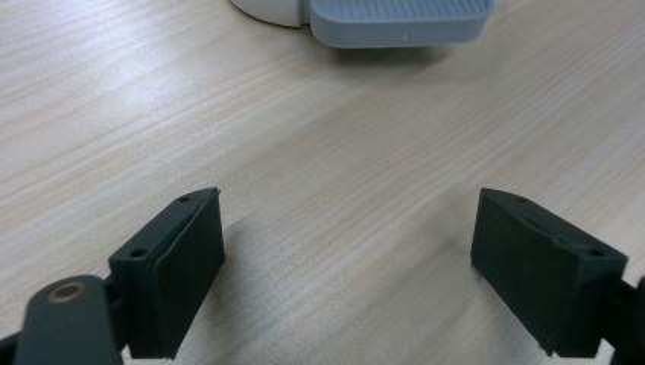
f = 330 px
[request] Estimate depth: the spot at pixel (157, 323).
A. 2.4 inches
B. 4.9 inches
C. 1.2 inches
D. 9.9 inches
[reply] A
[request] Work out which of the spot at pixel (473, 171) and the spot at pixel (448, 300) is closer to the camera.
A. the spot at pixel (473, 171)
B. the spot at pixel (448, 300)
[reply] B
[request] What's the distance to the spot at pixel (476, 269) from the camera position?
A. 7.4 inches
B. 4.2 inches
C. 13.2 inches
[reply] B
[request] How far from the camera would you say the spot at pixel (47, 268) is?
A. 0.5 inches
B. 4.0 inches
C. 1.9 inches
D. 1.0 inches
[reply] B
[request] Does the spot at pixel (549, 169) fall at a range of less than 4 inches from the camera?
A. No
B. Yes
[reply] A
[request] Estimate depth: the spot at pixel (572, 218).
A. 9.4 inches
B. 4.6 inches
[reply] B
